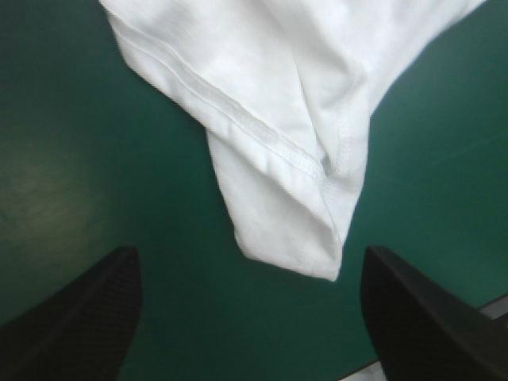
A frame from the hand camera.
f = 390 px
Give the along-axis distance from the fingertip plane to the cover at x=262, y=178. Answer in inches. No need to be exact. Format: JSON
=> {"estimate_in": 3}
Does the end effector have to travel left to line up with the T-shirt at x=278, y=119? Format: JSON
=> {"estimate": false}
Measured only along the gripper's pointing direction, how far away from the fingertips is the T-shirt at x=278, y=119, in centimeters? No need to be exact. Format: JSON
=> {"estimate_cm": 8}
